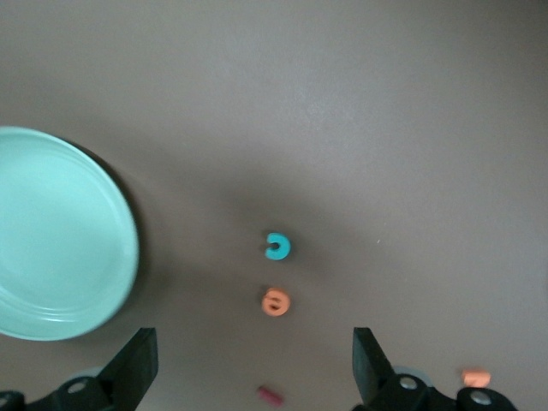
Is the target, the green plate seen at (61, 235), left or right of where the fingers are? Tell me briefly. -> Easy: left.
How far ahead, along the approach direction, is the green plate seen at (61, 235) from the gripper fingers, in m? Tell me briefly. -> 0.157 meters more.
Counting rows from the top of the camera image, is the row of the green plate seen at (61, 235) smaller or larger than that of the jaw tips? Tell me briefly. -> The row number is smaller for the green plate seen at (61, 235).
